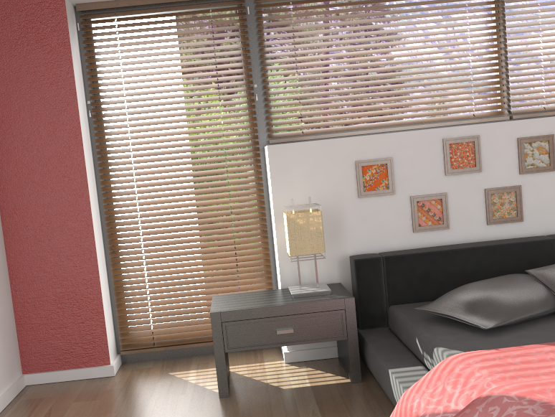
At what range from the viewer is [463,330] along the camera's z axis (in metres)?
2.75

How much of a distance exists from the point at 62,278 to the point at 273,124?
148 centimetres

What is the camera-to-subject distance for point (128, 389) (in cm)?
329

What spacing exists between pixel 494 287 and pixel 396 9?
1776mm

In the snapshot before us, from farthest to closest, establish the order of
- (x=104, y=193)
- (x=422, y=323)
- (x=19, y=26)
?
(x=104, y=193)
(x=19, y=26)
(x=422, y=323)

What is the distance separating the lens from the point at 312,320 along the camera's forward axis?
10.1ft

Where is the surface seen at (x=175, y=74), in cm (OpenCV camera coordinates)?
(-60, -78, 371)

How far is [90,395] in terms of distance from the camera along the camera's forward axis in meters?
3.25

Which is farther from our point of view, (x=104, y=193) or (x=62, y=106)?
(x=104, y=193)

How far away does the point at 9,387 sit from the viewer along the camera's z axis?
10.8 ft

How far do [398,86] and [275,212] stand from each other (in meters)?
1.05

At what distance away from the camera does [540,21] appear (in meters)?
3.79

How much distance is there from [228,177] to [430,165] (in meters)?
1.15

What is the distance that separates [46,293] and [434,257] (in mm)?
2124

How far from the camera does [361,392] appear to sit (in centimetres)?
296

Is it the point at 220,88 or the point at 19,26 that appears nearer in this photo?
the point at 19,26

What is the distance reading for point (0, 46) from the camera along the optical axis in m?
3.40

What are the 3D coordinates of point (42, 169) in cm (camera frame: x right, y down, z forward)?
(-129, -21, 346)

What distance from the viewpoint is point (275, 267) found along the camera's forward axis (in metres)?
3.79

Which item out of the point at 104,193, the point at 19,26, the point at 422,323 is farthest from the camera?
the point at 104,193

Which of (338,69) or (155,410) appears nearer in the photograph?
(155,410)

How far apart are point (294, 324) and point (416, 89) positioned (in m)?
1.61

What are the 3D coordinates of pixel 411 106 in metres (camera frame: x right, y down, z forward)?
(0.79, -0.60, 3.82)
